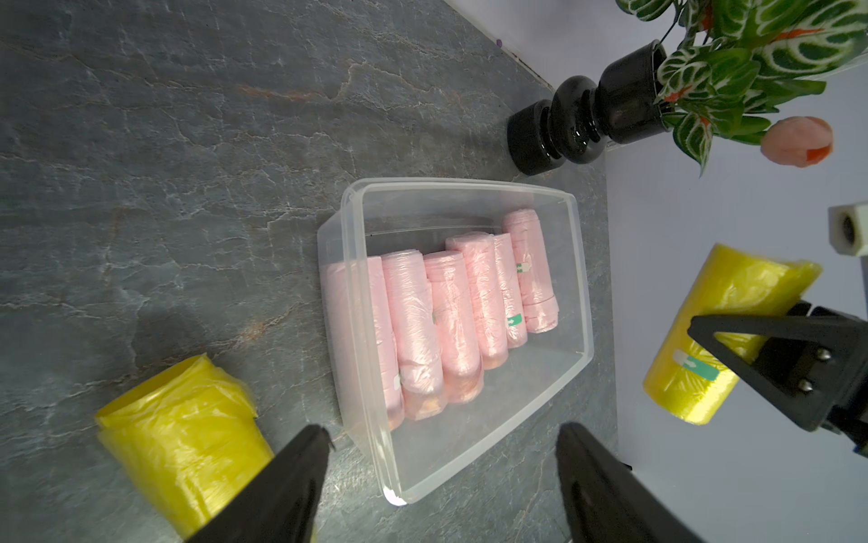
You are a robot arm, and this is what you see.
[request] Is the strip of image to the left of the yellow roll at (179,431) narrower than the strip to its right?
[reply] Yes.
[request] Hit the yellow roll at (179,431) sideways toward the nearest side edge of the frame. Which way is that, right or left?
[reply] Left.
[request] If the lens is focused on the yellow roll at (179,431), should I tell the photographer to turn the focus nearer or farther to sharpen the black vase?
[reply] Farther.
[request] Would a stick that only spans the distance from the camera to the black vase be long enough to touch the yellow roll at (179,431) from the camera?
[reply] Yes.
